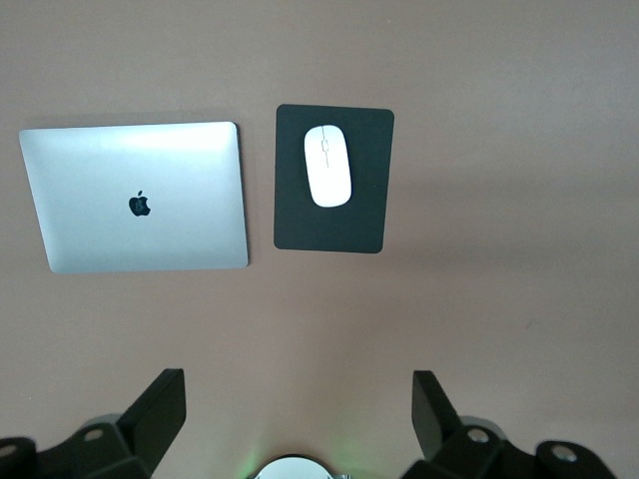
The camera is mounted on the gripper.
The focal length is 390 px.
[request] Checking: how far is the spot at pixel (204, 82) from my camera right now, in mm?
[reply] About 524 millimetres
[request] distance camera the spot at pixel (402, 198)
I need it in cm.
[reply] About 56.9 centimetres
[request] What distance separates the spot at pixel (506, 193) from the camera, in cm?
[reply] About 57.0 centimetres
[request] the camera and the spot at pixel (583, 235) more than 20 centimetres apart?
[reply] Yes
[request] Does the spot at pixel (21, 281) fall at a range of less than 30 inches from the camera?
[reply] Yes
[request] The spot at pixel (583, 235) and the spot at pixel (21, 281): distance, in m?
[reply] About 0.870 metres
